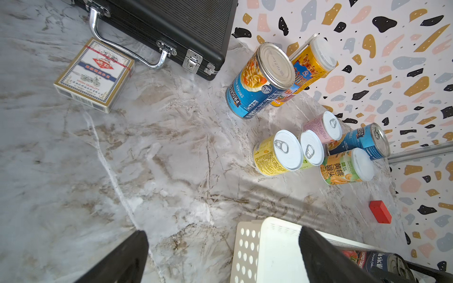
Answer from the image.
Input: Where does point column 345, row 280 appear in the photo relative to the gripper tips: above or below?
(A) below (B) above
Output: A
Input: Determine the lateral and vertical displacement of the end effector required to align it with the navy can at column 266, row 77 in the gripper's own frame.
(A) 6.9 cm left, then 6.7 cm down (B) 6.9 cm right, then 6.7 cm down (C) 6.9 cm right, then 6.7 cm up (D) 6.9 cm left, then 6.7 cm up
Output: C
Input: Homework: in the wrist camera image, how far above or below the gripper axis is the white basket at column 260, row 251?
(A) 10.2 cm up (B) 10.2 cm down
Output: B
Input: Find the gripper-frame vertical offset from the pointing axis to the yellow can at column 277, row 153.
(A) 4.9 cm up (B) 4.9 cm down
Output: B
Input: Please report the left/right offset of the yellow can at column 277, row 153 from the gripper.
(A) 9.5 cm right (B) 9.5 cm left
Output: A
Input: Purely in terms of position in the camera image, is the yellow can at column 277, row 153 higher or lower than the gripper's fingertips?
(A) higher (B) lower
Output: A
